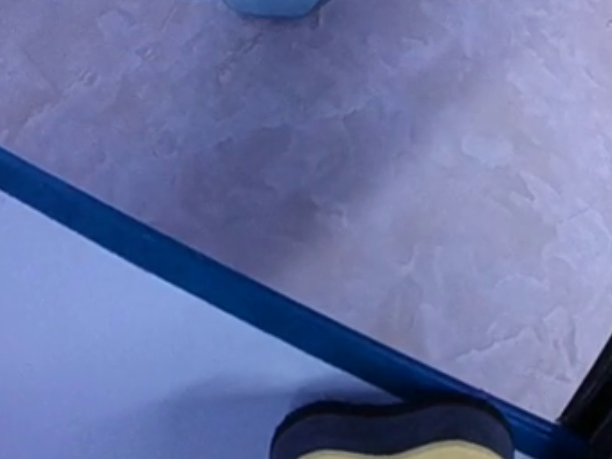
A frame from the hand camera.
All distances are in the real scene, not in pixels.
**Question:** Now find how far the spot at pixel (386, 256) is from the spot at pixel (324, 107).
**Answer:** 73 millimeters

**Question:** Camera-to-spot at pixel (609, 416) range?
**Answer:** 84 millimeters

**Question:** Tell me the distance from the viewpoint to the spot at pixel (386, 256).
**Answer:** 260 millimeters

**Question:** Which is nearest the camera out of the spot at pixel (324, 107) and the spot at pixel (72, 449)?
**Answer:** the spot at pixel (72, 449)

